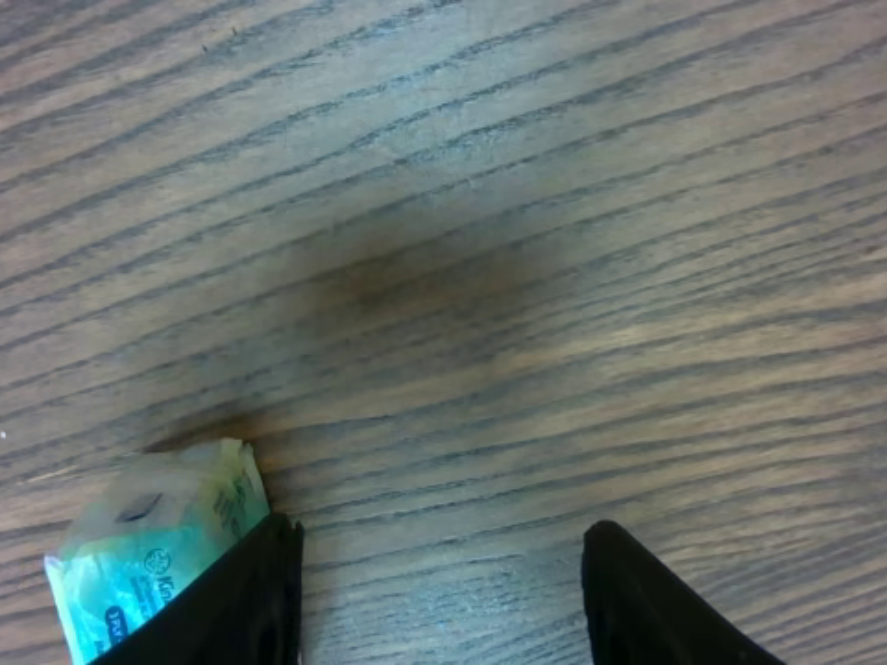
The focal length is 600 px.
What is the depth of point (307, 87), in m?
0.134
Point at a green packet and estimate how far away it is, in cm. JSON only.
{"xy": [182, 505], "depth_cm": 10.9}
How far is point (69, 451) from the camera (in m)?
0.143
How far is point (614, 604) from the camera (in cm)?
7.8
